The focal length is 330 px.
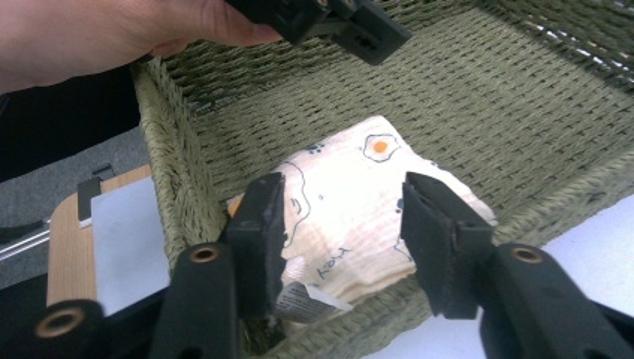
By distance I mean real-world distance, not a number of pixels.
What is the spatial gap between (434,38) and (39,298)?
1.480 feet

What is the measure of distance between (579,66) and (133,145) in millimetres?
1337

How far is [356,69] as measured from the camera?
339mm

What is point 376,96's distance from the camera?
1.025 ft

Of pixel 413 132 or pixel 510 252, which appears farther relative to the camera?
pixel 413 132

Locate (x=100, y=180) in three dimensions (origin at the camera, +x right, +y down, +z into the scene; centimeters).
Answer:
(-21.3, 0.1, 31.9)

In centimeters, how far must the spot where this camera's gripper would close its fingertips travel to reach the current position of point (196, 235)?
6.9

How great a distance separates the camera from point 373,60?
174mm

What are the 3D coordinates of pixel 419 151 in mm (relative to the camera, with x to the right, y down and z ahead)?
(85, -23, 268)

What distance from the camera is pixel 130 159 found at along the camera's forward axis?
1209mm

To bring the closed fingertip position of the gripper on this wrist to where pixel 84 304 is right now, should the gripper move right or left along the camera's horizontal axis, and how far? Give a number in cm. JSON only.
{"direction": "left", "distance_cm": 4.9}

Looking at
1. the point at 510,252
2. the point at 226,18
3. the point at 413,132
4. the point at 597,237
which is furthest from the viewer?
the point at 413,132

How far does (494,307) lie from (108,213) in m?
0.30

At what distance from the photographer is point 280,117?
0.31 m

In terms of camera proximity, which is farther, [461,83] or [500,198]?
[461,83]

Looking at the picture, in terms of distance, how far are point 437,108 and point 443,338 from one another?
0.19 m

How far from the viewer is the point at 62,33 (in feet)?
0.45

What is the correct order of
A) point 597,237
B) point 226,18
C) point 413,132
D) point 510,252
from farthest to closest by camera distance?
point 413,132 > point 597,237 > point 226,18 > point 510,252

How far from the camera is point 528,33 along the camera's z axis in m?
0.34

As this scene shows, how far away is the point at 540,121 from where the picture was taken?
27.5cm

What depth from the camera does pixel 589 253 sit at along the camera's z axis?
212 millimetres

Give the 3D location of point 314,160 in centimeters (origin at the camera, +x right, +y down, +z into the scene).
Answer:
(-0.1, -1.3, 24.0)

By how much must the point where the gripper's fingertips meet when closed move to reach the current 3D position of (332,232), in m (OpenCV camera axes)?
(0.001, 0.027, 0.094)

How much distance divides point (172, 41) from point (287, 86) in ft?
0.59

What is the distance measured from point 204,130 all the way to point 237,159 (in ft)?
0.18

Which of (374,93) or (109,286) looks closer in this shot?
(109,286)

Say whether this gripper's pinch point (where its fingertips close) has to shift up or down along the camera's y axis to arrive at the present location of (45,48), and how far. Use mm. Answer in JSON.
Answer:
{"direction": "up", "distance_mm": 62}
